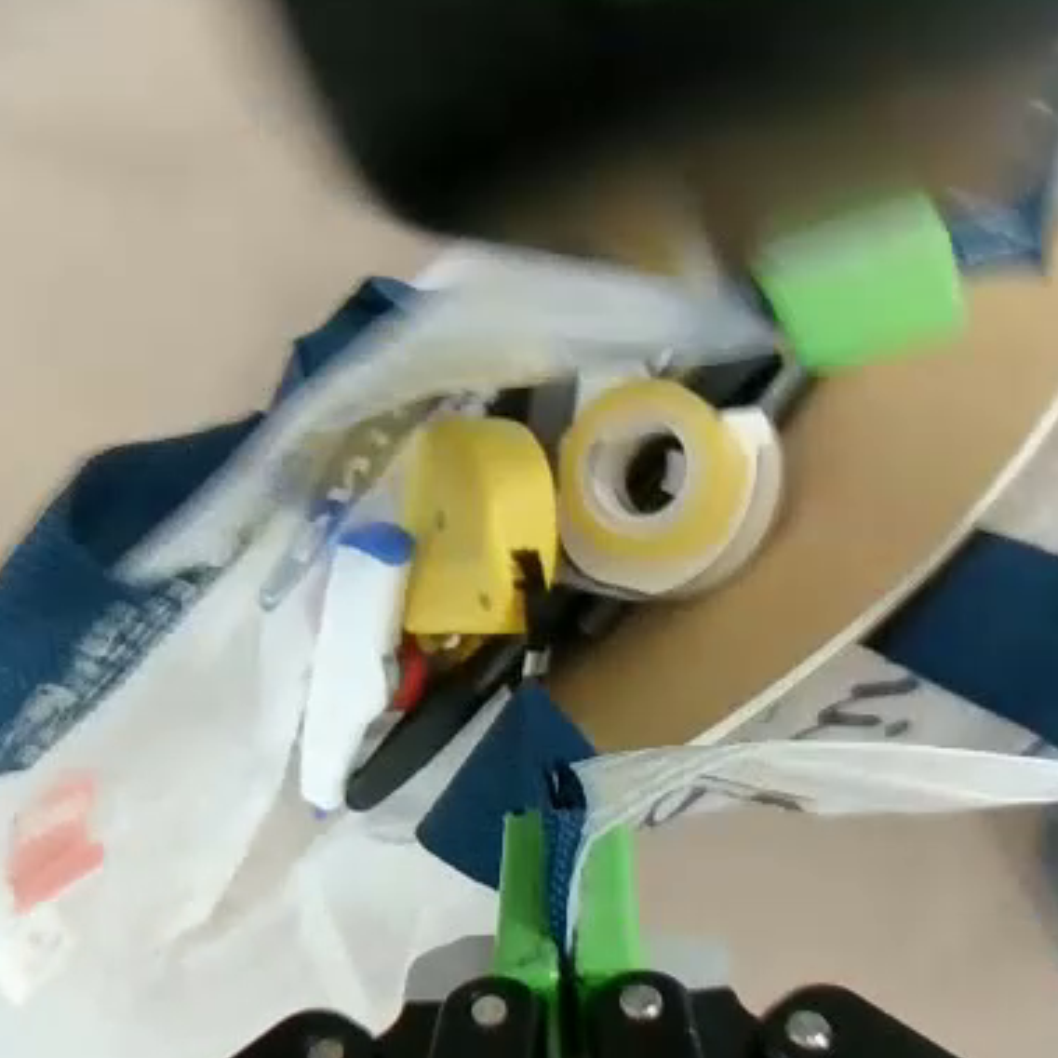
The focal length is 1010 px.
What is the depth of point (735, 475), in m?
0.265
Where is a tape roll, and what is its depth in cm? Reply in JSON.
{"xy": [668, 478], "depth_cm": 27.8}
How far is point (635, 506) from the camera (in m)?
0.281
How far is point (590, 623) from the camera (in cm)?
31.1
